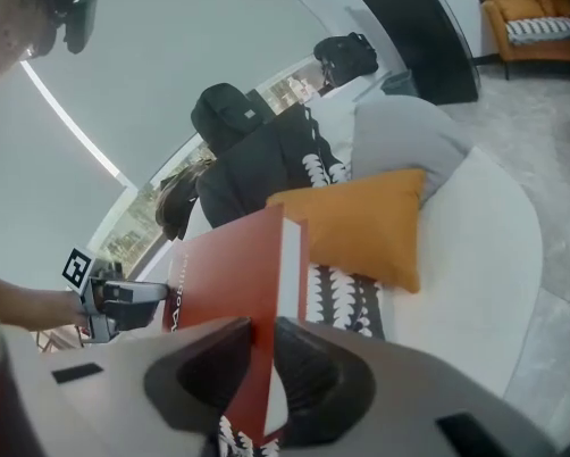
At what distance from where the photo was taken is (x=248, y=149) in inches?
19.56

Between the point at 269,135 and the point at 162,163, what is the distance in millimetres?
616

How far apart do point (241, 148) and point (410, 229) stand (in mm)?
488

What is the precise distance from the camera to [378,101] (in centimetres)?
32.6

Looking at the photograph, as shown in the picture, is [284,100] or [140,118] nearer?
[140,118]

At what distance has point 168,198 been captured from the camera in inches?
23.99

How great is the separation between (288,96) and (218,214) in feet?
2.95

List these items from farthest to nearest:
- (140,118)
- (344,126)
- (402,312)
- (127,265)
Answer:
1. (127,265)
2. (140,118)
3. (344,126)
4. (402,312)

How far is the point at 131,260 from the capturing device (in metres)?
0.88

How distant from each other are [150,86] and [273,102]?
2.225 feet

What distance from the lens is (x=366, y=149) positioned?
1.143 feet

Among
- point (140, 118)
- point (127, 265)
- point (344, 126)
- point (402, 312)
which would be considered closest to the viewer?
point (402, 312)

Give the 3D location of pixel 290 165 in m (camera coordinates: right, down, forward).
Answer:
(0.016, -0.171, 0.454)

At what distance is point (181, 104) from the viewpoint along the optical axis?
66.2 cm

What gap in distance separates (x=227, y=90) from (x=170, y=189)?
0.53 meters

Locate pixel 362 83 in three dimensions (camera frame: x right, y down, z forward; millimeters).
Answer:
(501, -877, 842)

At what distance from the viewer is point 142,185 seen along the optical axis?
2.253ft

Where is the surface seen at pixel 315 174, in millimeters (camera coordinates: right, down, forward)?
(77, -135, 422)

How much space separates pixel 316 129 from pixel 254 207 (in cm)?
27.7

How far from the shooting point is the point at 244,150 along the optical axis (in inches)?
19.60

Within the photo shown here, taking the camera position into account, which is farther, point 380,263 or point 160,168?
point 160,168

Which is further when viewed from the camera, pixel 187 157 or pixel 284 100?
pixel 284 100

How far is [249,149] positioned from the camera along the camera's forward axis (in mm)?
496
